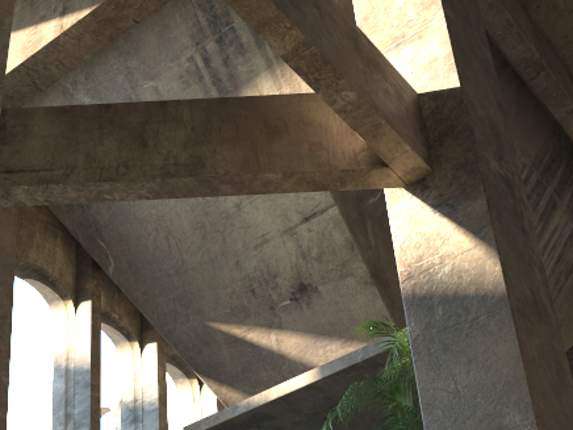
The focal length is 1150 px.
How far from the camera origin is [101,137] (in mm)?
7150

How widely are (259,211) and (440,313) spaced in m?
4.05

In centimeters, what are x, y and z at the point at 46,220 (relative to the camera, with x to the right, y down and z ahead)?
(-236, 4, 1136)

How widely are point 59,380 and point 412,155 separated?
42.8m

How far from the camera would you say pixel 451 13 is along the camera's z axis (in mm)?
7902

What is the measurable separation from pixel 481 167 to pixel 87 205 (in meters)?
5.18

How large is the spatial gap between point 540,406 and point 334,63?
6.94 feet

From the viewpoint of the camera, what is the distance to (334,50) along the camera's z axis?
655 cm

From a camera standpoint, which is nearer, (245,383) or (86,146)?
(86,146)

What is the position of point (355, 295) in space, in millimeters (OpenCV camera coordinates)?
(592, 692, 10068)

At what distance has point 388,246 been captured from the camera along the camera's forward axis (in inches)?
421

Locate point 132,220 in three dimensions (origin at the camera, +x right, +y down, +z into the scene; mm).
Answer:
(-1454, 44, 10943)

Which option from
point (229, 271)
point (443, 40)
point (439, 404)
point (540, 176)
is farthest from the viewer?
point (540, 176)

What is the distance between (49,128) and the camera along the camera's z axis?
7.19 metres

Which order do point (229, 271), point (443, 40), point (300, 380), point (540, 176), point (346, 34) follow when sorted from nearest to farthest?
point (346, 34) → point (443, 40) → point (300, 380) → point (229, 271) → point (540, 176)

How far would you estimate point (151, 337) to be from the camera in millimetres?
11723

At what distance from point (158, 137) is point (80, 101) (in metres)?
4.14

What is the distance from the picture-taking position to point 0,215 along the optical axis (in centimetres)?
1060

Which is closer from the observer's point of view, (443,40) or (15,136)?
(15,136)

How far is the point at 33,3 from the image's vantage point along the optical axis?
37.3ft

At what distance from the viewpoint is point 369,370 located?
31.6 feet

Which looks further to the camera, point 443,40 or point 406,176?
point 443,40

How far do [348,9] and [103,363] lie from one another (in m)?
54.0
